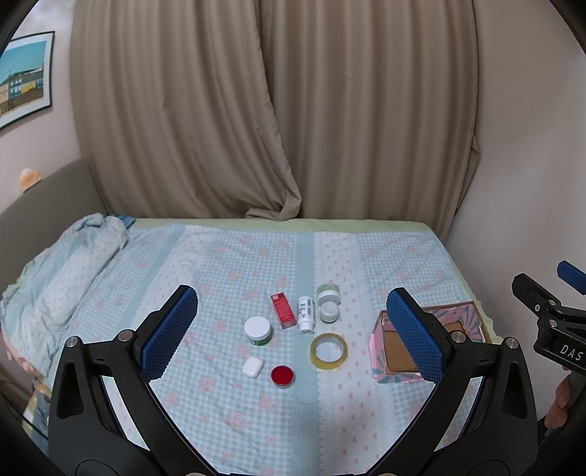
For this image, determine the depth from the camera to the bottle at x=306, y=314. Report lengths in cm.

59.9 cm

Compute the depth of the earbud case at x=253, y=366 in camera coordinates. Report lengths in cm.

49.2 cm

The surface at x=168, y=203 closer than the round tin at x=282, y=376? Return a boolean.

False

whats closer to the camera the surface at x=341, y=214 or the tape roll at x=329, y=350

The tape roll at x=329, y=350

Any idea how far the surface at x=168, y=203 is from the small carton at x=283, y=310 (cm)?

82.6 cm

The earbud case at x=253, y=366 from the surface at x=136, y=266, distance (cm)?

68.5 cm

